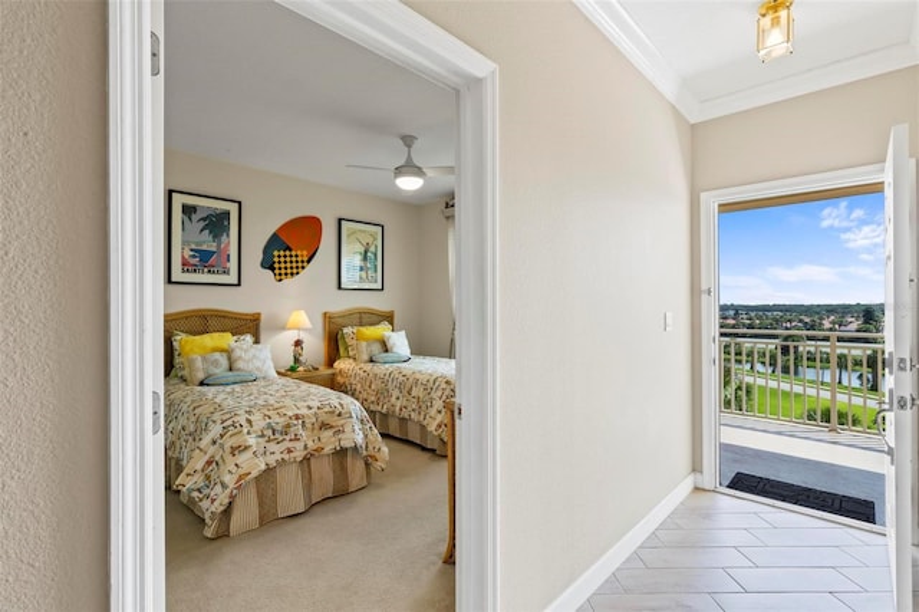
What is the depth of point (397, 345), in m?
5.258
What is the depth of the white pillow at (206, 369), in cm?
380.2
